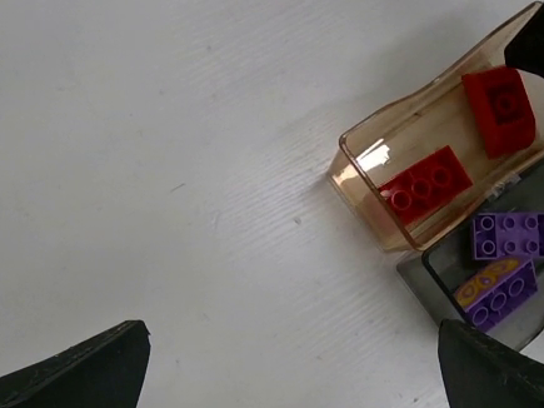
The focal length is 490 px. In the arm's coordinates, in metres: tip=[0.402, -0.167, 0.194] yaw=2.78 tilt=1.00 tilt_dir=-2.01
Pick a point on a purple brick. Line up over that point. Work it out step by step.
Purple brick: at (500, 233)
Going straight down, the gripper lands at: (267, 330)
Error right in the image ≈ 0.157 m
Error up in the image ≈ 0.065 m
Image right, in the arm's axes = (cos(yaw), sin(yaw)) = (cos(2.78), sin(2.78)) = (-0.935, 0.354)
Image up, in the arm's axes = (-sin(yaw), cos(yaw)) = (-0.354, -0.935)
Move = error right × image right + error up × image up = 0.157 × (-0.935, 0.354) + 0.065 × (-0.354, -0.935) = (-0.170, -0.005) m
Target = tip + move = (0.402, -0.167) + (-0.170, -0.005) = (0.232, -0.172) m
Distance to move = √((-0.170)² + (-0.005)²) = 0.170 m
Lined up before the move (within 0.02 m)? 0.170 ≥ 0.02, so no
